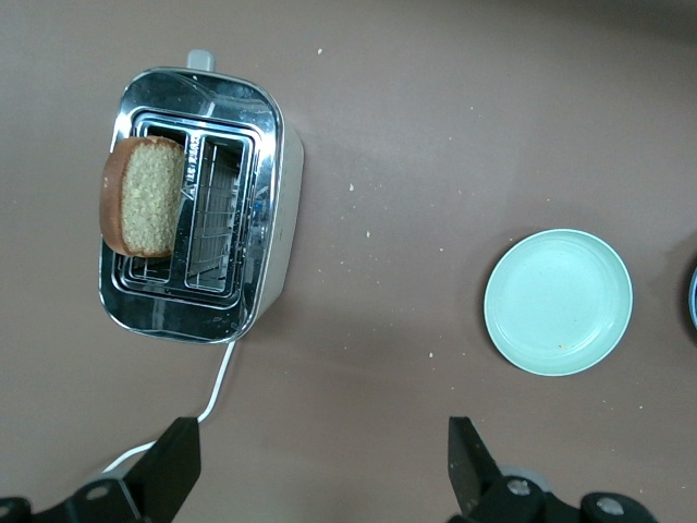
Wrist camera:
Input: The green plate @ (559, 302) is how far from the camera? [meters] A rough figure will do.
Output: 0.57 meters
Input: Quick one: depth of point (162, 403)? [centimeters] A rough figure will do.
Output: 59 centimeters
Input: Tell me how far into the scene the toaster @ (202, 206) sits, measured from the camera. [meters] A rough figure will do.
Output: 0.39 meters
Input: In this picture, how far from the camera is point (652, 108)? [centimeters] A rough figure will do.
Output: 55 centimeters
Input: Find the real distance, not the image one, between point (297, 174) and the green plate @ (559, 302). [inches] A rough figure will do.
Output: 15 inches
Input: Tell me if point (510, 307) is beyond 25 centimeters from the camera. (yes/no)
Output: yes
